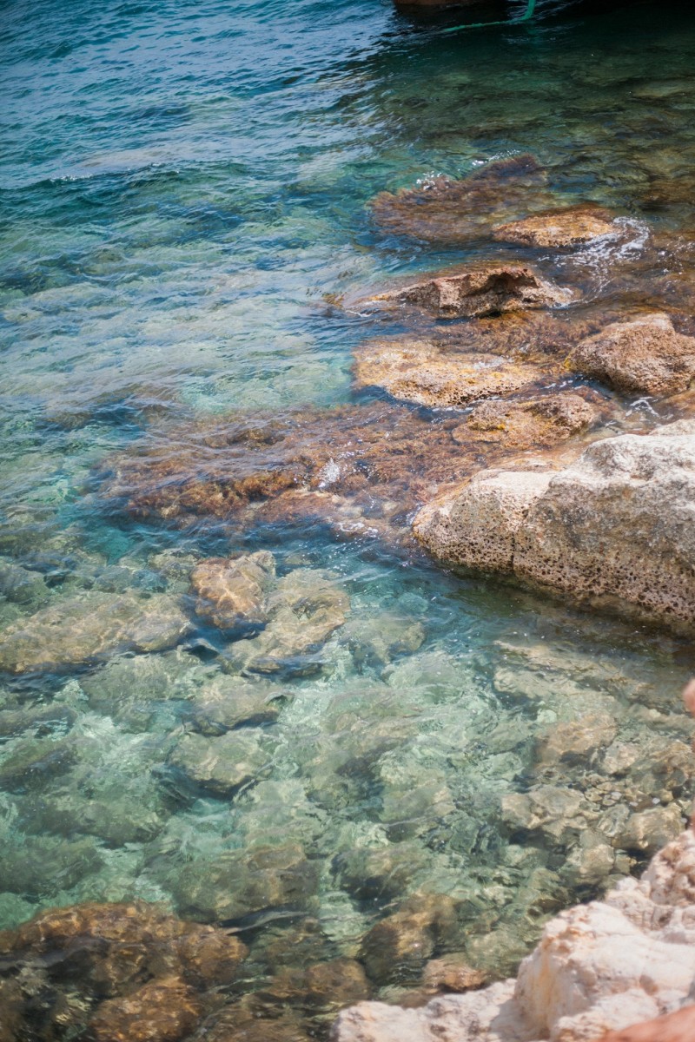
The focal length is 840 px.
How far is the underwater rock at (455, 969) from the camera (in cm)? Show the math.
Edges: (422, 975), (488, 974)
Physical size ≈ 29.3 cm
Size in pixels = √((488 − 422)² + (975 − 974)²) = 66 px
Distance from the camera = focal length × physical size ÷ size in pixels = 840 × 29.3 ÷ 66 = 372.9 cm
